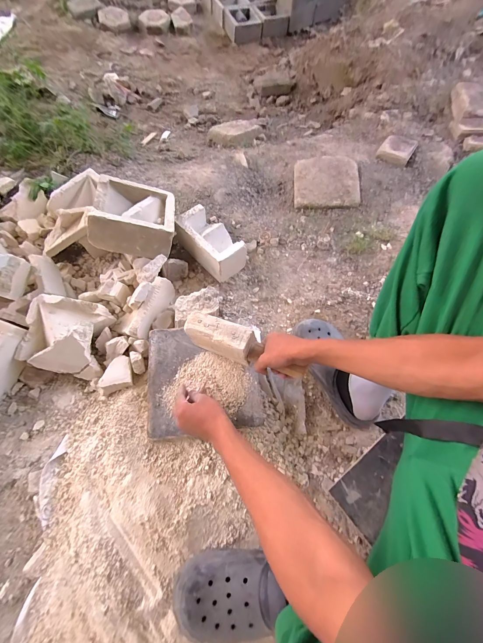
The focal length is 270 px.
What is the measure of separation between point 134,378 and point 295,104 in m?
1.580

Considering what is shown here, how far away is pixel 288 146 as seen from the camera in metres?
1.066

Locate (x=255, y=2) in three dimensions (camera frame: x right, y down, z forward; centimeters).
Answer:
(8.8, -197.6, 170.2)

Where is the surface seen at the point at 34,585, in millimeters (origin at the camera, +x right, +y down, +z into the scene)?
(-385, 492, 511)

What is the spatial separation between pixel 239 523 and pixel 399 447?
328mm

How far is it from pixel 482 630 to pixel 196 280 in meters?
0.761

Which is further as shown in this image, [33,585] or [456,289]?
[33,585]

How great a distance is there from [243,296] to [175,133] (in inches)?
43.42

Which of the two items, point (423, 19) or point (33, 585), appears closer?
point (33, 585)

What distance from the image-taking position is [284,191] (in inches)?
35.91

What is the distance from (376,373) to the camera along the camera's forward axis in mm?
395

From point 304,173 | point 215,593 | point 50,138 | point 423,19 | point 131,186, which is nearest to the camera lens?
point 215,593

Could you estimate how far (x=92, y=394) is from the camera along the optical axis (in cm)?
65.3

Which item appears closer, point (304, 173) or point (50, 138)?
point (304, 173)

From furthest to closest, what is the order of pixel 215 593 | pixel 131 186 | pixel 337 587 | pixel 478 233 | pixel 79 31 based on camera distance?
pixel 79 31 > pixel 131 186 > pixel 215 593 > pixel 478 233 > pixel 337 587

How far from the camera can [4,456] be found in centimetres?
60.8

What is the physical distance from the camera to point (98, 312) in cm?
65.6

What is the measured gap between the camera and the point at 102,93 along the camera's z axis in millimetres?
1443

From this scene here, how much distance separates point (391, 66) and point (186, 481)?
1675 mm

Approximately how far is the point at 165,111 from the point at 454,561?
193.1 centimetres

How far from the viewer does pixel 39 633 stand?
1.572 feet

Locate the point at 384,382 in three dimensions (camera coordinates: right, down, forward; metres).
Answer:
(0.206, 0.088, 0.395)

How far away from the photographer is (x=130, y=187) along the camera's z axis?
75.6cm
